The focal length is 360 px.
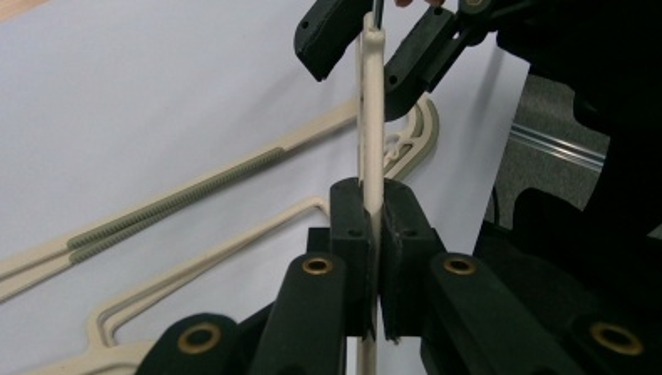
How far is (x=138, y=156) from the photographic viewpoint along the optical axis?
0.887ft

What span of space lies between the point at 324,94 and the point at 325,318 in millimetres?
288

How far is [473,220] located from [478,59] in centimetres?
20.1

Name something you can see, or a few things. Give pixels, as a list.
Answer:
- raised hanger (372, 113)

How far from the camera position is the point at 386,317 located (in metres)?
0.085

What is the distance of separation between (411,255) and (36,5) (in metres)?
0.543

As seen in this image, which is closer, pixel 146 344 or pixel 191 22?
pixel 146 344

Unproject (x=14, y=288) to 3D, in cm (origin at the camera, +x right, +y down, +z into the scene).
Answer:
(-17.9, 5.7, 20.3)

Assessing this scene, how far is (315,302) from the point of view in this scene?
6.2 centimetres

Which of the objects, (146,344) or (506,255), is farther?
(506,255)

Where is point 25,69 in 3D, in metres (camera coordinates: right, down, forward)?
(-0.275, -0.107, 0.322)

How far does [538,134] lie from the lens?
119.6cm

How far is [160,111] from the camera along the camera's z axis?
30.1 cm

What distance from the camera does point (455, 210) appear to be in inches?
10.17

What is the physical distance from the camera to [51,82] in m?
0.313

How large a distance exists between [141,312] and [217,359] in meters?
0.181

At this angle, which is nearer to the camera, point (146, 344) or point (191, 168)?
point (146, 344)

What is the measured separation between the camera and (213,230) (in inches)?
9.34
